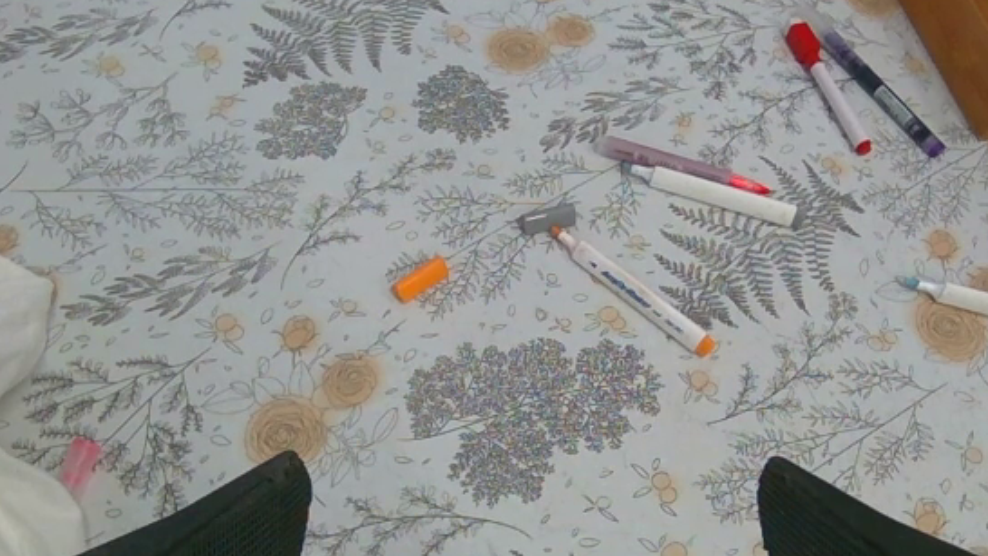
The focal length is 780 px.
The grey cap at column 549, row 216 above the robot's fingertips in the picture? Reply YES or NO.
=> YES.
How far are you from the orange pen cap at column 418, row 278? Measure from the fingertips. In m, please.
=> The orange pen cap at column 418, row 278 is 0.283 m away.
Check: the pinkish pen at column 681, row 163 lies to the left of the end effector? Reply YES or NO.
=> NO.
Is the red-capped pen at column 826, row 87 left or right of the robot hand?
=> I'm going with right.
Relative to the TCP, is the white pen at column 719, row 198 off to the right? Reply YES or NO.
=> YES.
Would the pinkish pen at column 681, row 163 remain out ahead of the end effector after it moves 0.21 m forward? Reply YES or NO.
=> YES.
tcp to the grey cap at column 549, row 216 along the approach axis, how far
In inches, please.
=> I'd say 10.6 in.
